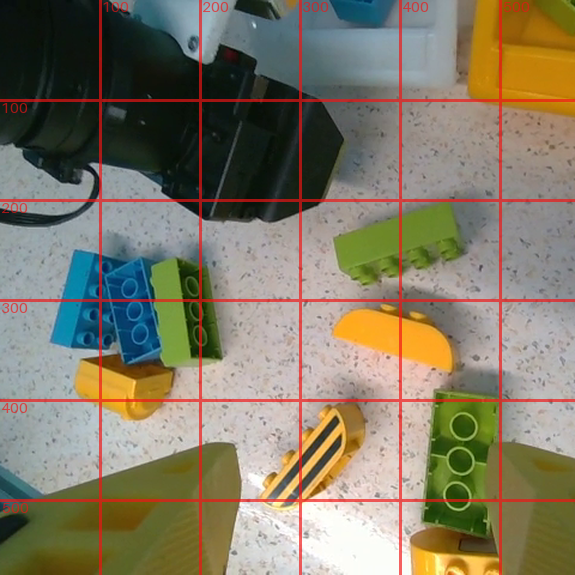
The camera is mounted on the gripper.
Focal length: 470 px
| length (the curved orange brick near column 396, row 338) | 5.8cm |
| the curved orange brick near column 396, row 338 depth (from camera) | 23.0cm |
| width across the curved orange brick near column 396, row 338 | 2.2cm |
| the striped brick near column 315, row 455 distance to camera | 23.4cm |
